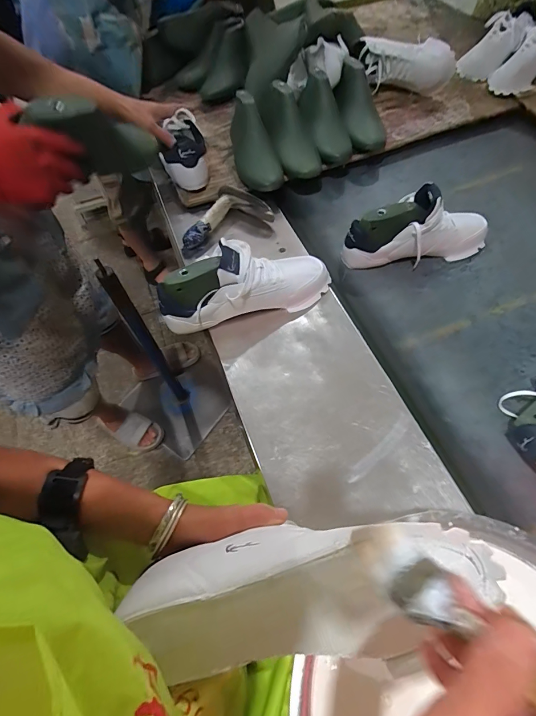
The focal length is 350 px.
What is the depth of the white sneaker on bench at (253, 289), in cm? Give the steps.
Edge pixels: (157, 297), (323, 263)
True size across the line of sight ≈ 29.0 cm
Size in the image = √((323 - 157)² + (297 - 263)²) = 169 px
Depth = focal length · true size / size in the image = 350 · 29.0 / 169 = 60.1 cm
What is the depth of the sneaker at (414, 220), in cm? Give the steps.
Edge pixels: (342, 247), (488, 225)
True size across the line of sight ≈ 28.7 cm
Size in the image = √((488 - 342)² + (247 - 225)²) = 148 px
Depth = focal length · true size / size in the image = 350 · 28.7 / 148 = 67.9 cm
